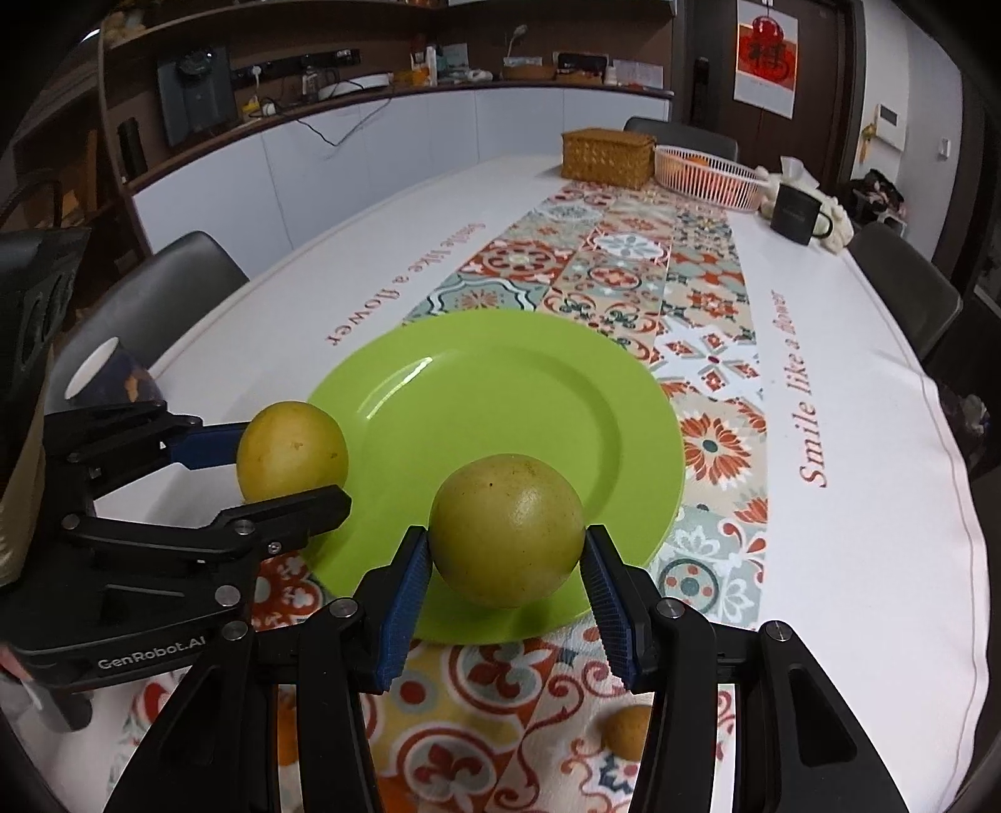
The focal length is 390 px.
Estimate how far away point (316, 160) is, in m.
0.825
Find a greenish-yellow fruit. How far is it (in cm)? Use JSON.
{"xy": [507, 529], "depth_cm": 9.6}
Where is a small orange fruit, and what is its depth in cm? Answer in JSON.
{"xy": [627, 730], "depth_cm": 10.6}
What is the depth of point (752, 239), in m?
0.453
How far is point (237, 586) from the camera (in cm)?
7.5
